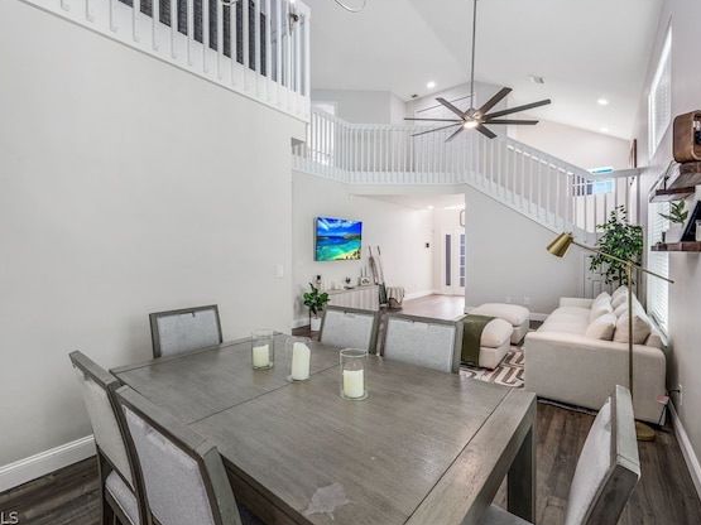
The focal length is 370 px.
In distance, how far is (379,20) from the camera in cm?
599

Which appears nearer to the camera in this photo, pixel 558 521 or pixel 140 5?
pixel 558 521

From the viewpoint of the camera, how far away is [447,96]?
338 inches

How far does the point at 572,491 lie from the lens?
1097mm

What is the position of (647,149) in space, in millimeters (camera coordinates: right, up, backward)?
(3528, 1352, -4603)

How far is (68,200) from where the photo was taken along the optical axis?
2.22 m

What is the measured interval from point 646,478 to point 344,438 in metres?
2.12

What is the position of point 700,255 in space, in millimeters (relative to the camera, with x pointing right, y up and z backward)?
(2014, 41, -2247)

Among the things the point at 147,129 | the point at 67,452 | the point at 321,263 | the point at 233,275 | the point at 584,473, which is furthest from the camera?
the point at 321,263

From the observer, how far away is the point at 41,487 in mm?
2030

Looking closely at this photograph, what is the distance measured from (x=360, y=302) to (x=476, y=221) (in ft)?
8.85

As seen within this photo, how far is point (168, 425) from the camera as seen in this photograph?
0.86 meters

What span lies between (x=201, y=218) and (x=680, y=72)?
3662 millimetres

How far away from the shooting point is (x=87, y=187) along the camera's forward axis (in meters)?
2.31

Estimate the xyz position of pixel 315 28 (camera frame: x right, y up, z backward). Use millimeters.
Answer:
(-606, 3918, -6164)

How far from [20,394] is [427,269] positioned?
369 inches

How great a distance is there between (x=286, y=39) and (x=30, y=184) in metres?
2.80

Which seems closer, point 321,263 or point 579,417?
point 579,417

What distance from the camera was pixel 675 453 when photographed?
2.51 meters

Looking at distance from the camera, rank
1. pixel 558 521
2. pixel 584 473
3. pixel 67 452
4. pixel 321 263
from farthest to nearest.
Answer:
1. pixel 321 263
2. pixel 67 452
3. pixel 558 521
4. pixel 584 473

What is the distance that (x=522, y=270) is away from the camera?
6873mm

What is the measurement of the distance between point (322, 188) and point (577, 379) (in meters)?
4.72

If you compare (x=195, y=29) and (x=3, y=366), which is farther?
(x=195, y=29)
